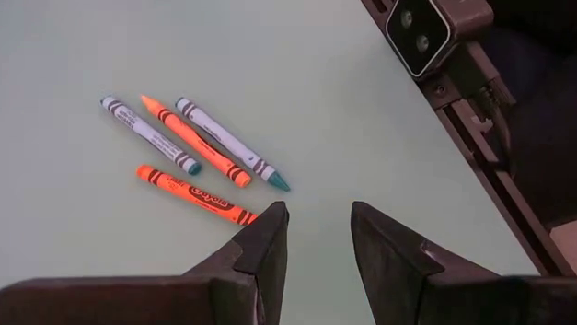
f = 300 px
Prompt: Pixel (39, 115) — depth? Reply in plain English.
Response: The distance between the lens and pixel (39, 115) is 201 millimetres.

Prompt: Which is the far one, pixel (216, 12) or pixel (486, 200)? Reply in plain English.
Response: Measured from the camera, the farther of pixel (216, 12) and pixel (486, 200) is pixel (216, 12).

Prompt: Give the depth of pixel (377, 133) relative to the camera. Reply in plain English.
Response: From the lens, pixel (377, 133) is about 190 millimetres away.

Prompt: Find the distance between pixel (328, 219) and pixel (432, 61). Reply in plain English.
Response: From pixel (328, 219) to pixel (432, 61) it is 107 millimetres.

